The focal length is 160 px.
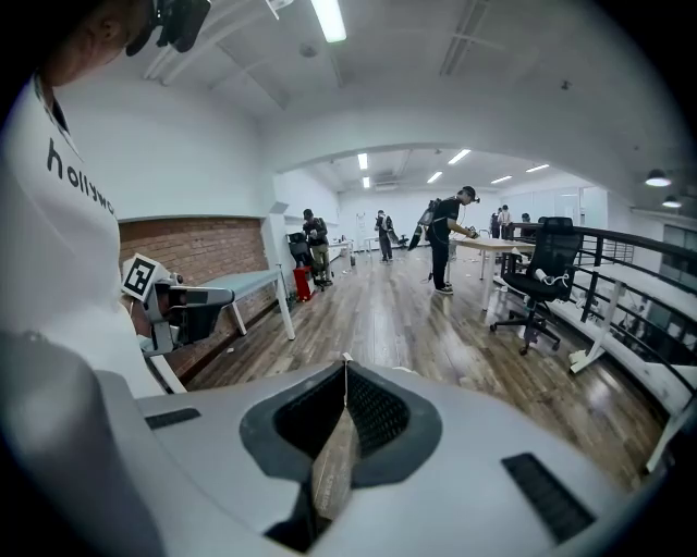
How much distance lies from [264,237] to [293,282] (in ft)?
2.99

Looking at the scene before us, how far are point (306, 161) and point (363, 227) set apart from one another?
178.75 inches

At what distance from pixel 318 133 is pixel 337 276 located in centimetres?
287.6

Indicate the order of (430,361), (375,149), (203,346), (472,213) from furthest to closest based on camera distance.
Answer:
(472,213) → (375,149) → (203,346) → (430,361)

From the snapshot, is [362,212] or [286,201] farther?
[362,212]

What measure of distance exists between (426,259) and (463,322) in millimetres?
3545

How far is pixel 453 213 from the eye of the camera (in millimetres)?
1860

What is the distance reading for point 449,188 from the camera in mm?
5514

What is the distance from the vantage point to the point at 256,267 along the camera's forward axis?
219.7 cm

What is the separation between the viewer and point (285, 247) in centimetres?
266.6

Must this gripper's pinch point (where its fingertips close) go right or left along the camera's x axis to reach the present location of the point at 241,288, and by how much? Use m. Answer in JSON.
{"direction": "left", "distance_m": 0.702}

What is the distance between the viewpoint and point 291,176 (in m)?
3.07

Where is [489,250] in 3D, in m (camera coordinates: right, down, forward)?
(1.511, -0.313, 1.422)

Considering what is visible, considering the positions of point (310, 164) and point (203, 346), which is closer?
point (203, 346)

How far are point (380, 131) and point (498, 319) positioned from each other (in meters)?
2.76

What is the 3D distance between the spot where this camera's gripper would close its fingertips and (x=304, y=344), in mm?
1606

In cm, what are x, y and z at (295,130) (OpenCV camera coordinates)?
(-76.9, -223.1, 188.0)

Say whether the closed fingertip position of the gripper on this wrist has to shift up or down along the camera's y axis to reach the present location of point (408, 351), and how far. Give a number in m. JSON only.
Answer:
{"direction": "down", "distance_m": 0.550}

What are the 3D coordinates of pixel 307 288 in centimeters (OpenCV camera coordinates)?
(-63.9, 14.1, 258.9)

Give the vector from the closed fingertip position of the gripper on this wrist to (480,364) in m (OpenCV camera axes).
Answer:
(0.999, 0.581, 0.841)

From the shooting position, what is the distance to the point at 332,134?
1.86 metres

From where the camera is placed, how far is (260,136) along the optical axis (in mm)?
1943

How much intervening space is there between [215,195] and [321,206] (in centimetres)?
389.0

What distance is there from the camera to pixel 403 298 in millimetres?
2290

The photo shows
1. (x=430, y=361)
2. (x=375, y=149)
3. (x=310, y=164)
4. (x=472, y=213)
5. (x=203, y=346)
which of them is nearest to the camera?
(x=430, y=361)

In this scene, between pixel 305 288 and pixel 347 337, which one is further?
pixel 305 288

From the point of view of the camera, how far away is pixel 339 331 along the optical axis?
5.606ft
